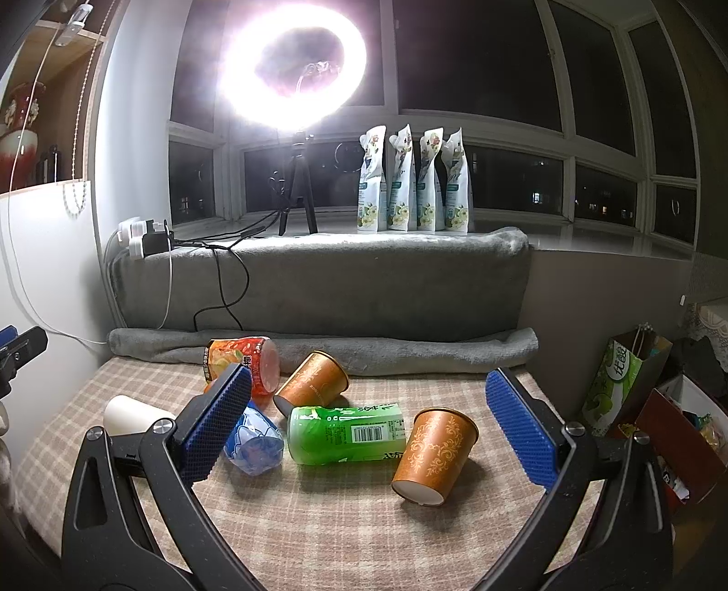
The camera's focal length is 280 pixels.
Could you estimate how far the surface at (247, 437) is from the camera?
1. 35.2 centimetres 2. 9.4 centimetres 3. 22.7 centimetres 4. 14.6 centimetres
3. 22.7 centimetres
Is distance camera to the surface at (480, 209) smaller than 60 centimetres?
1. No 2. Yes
1. No
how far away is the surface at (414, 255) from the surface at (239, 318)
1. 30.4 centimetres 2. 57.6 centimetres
1. 30.4 centimetres
